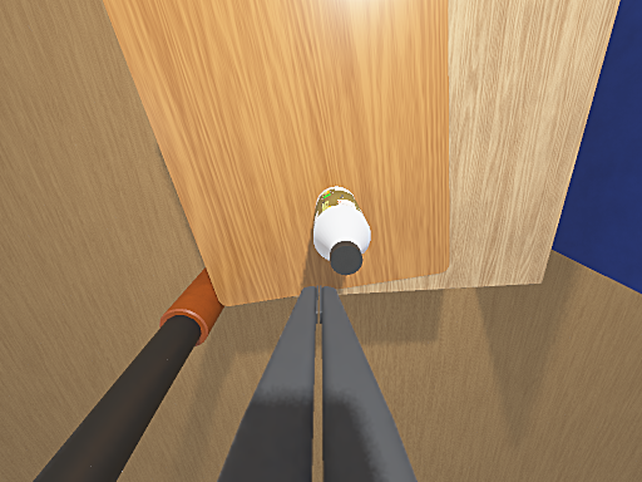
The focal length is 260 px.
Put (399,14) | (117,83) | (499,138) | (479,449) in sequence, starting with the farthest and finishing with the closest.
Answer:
(479,449) > (117,83) > (499,138) > (399,14)

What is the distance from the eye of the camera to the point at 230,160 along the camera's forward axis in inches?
15.73

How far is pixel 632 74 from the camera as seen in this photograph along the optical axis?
1.455ft

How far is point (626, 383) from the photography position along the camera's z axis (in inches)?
57.01

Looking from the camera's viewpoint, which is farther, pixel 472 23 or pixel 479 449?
pixel 479 449

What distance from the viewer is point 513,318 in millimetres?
1290

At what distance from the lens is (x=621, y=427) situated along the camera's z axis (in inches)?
62.22

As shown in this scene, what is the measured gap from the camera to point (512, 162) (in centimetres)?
40.1

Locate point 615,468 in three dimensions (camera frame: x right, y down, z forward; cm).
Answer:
(192.1, 148.7, 172.9)

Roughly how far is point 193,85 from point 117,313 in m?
1.356

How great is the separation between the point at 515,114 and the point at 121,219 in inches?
52.72

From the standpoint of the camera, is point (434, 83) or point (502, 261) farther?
point (502, 261)

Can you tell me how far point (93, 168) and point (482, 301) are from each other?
1.764 m

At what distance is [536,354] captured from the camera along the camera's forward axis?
1375 mm

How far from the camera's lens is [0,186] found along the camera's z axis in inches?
41.80

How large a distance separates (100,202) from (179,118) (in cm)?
99.5

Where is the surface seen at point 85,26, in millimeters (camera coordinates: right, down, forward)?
(-771, -701, 868)
